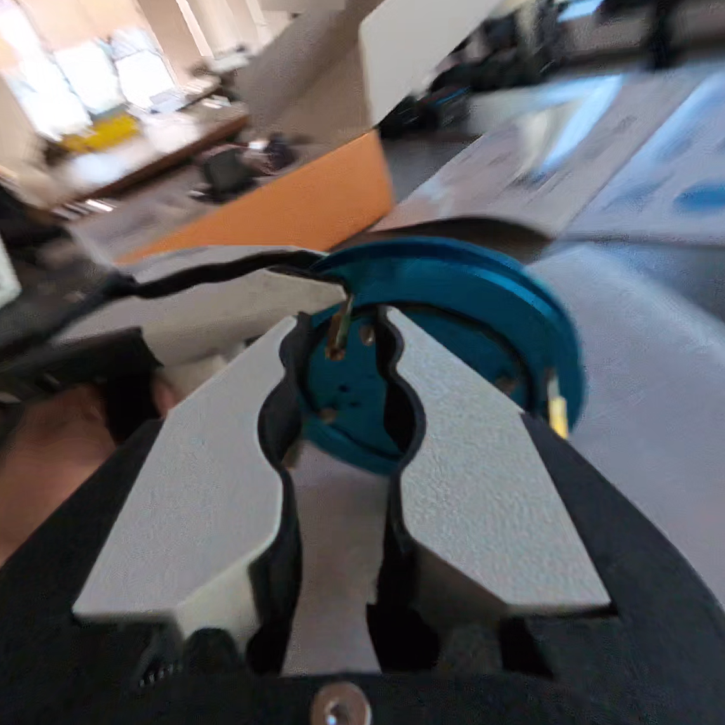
Q1. is pixel (698, 271) more distant from the lens than pixel (333, 488)
Reply YES or NO.
A1. YES

Q2. is pixel (665, 252) more distant from the lens than pixel (681, 458)
Reply YES or NO.
A2. YES

Q3. is pixel (92, 639) more distant from the lens than pixel (141, 483)
Reply YES or NO.
A3. NO

